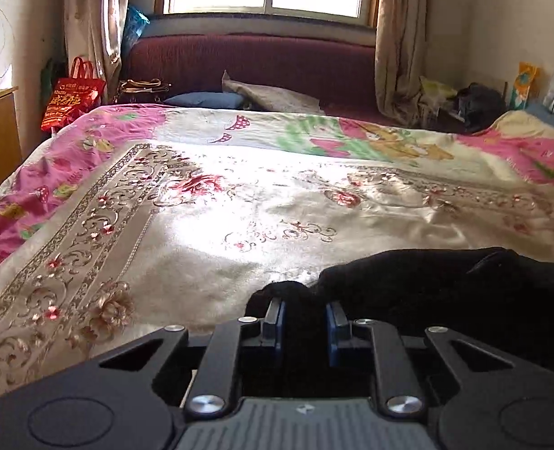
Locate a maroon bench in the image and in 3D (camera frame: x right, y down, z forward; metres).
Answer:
(256, 64), at (-0.137, -0.962, 1.879)

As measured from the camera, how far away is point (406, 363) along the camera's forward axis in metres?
0.072

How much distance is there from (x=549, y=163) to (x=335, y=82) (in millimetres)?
1413

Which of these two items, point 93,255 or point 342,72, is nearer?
point 93,255

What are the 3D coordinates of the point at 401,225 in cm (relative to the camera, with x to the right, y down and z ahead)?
(21.3, 0.0, 55.5)

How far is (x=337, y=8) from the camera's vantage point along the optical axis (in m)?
1.956

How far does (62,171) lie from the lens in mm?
631

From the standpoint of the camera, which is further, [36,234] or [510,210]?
[510,210]

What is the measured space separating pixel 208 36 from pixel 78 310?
1.956 meters

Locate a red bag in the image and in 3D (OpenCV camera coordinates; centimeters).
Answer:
[71,97], at (-123.7, -75.1, 164.0)

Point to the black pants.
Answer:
[483, 296]

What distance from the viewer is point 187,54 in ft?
5.933

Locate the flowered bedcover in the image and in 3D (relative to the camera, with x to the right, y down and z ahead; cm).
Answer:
(211, 255), at (-8.2, 3.7, 41.6)

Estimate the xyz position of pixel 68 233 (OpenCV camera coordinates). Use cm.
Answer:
(-33.1, 1.4, 46.2)

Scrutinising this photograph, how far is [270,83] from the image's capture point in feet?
6.315

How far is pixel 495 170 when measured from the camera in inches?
34.65

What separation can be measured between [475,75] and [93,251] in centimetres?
244.7

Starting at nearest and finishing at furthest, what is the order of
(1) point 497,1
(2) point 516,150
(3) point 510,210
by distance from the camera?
(3) point 510,210 → (2) point 516,150 → (1) point 497,1

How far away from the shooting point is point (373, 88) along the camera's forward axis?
198.0cm

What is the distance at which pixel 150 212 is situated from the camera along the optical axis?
49.3cm

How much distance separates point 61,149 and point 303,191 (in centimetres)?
61.4
